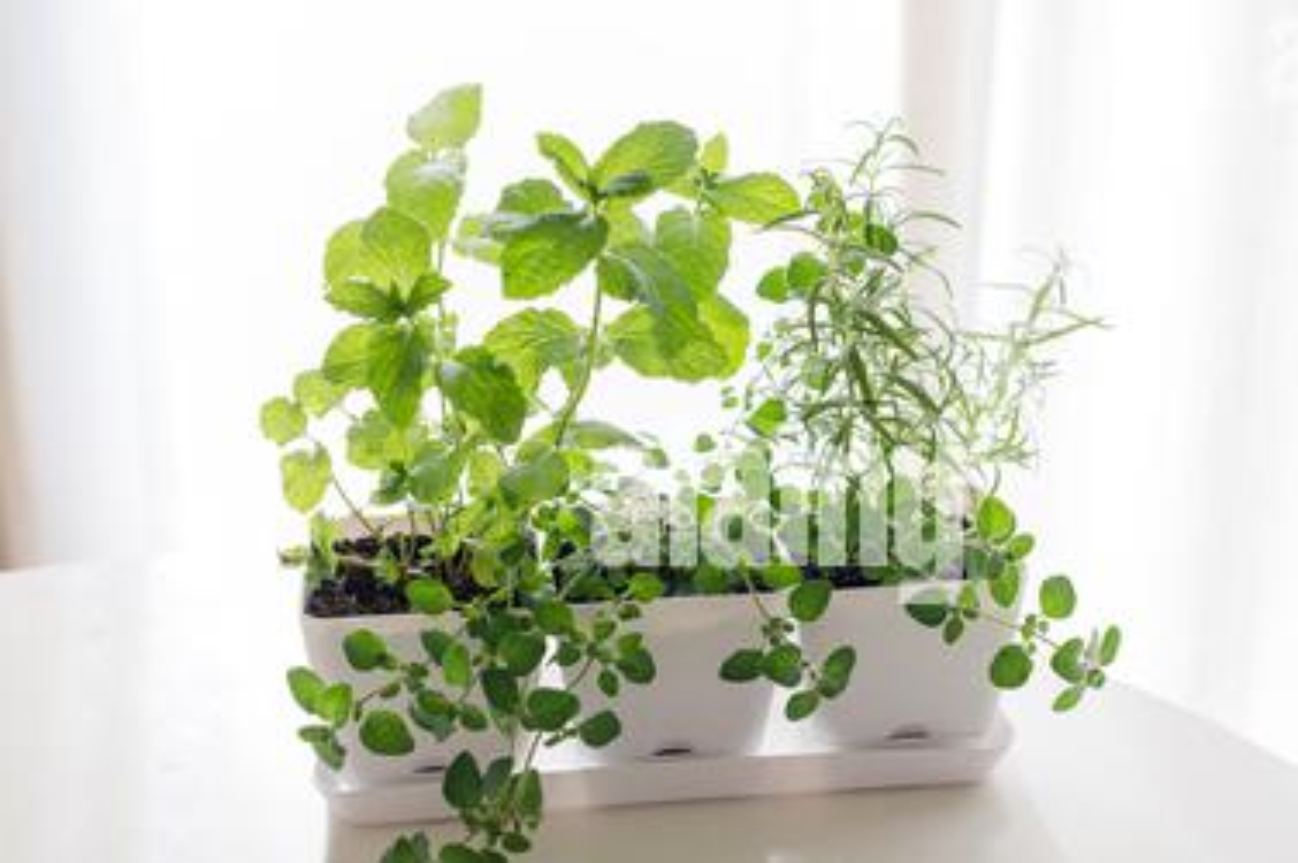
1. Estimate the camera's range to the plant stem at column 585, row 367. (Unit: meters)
1.436 m from the camera.
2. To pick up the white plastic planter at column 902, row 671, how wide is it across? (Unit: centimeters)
Probably around 10.5 cm.
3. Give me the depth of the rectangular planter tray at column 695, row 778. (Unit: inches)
It's about 60.1 in away.
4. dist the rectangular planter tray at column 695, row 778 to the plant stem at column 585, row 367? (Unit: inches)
Approximately 9.4 in.
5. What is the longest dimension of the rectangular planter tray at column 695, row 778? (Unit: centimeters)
I make the rectangular planter tray at column 695, row 778 about 36.6 cm.
